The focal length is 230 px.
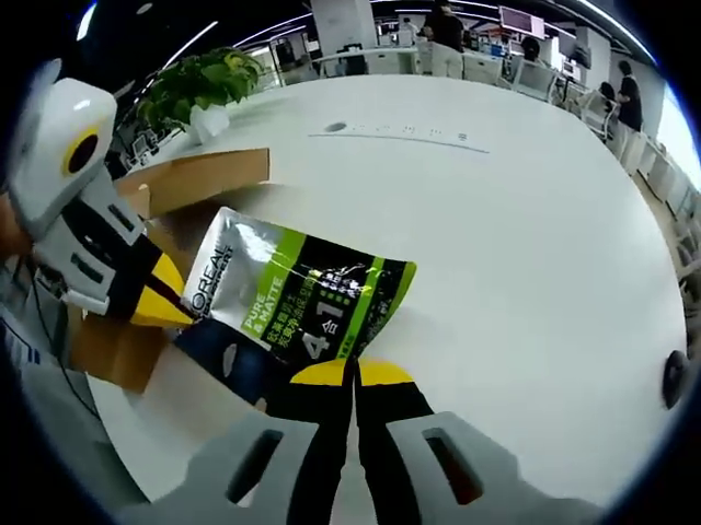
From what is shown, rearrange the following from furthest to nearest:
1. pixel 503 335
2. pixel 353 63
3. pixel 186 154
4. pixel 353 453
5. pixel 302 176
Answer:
pixel 353 63 → pixel 186 154 → pixel 302 176 → pixel 503 335 → pixel 353 453

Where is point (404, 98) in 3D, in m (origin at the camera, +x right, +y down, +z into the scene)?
(0.120, -0.362, 0.421)

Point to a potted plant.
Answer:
[203,82]

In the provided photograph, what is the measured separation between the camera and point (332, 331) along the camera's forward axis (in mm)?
129

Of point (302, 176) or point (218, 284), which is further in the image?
point (302, 176)

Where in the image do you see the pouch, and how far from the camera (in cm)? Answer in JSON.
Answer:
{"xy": [295, 290], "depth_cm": 14.1}

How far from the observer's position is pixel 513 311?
0.442ft

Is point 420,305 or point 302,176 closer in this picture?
point 420,305

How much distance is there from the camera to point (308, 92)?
0.607 m

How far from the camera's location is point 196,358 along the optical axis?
0.120 m

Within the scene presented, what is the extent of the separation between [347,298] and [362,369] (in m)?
0.048

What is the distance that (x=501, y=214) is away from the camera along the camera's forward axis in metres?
0.187

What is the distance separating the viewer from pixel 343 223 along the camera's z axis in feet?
0.691

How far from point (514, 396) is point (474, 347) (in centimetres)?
4.7

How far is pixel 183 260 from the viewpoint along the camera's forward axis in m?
0.224

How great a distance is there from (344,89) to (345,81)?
141 mm

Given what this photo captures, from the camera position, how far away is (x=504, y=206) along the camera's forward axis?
19.3cm

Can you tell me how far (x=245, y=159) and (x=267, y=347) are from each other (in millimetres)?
185

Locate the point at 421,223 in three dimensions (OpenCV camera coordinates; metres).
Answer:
(0.061, -0.031, 0.196)
